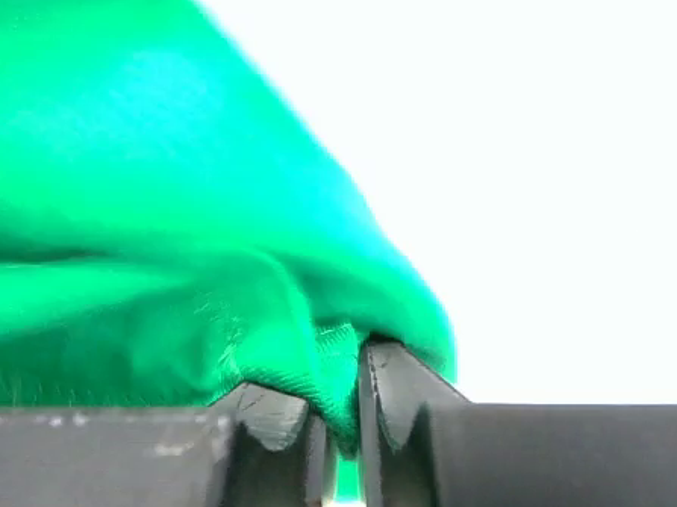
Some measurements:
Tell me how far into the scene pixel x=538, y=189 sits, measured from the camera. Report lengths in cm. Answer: Depth: 50.5 cm.
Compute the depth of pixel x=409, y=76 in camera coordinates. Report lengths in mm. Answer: Somewhere near 527 mm.
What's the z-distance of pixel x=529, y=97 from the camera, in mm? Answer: I'd say 543 mm.
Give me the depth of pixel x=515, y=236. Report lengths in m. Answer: The camera is 0.484 m from pixel x=515, y=236.
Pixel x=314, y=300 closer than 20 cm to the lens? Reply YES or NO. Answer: YES
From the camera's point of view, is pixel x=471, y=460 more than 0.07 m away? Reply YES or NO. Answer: NO
